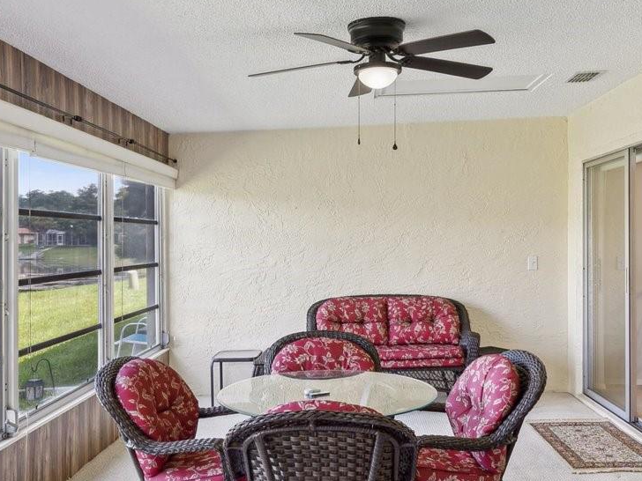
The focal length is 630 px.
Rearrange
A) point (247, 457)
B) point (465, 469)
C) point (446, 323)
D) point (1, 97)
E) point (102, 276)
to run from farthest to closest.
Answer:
1. point (446, 323)
2. point (102, 276)
3. point (1, 97)
4. point (465, 469)
5. point (247, 457)

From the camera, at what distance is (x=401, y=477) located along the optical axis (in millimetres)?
2367

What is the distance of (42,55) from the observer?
3.48m

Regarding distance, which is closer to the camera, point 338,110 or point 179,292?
point 338,110

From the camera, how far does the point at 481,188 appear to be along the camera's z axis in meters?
5.78

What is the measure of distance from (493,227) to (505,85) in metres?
1.70

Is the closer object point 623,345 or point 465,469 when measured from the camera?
point 465,469

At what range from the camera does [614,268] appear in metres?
5.11

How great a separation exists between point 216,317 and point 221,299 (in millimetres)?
173

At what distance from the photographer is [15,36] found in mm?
3157

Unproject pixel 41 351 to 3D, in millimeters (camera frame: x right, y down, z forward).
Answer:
(-1643, 647, 3774)

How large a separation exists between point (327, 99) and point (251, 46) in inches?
54.9

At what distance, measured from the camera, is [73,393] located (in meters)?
4.19

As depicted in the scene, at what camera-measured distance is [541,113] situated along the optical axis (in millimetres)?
5473

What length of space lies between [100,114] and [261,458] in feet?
10.4

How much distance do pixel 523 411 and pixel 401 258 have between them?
3363 millimetres

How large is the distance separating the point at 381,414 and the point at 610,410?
3180 millimetres

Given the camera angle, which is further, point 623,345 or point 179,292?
point 179,292

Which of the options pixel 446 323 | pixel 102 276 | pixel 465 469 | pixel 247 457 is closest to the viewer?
pixel 247 457

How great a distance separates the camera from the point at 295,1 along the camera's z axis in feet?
8.83

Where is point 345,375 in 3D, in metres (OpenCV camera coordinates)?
(0.14, 0.71, 3.33)

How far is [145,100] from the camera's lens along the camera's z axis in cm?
466

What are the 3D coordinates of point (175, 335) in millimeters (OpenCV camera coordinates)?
(-1376, 894, 6043)
